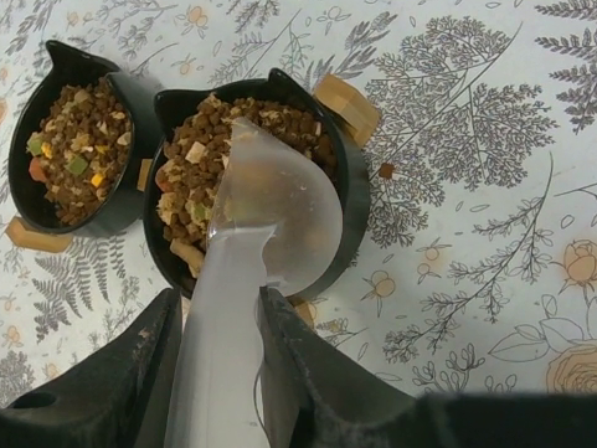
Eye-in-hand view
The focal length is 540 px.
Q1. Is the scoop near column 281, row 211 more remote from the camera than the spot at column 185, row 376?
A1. Yes.

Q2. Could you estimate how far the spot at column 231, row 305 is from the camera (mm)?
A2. Approximately 144 mm.

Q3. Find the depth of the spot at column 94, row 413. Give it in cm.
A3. Somewhere near 6.3 cm.

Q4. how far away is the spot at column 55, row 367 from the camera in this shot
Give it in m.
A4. 0.394 m.

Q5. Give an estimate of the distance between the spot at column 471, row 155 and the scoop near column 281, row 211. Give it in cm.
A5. Close to 15.1 cm.

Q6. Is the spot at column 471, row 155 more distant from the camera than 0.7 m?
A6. No.

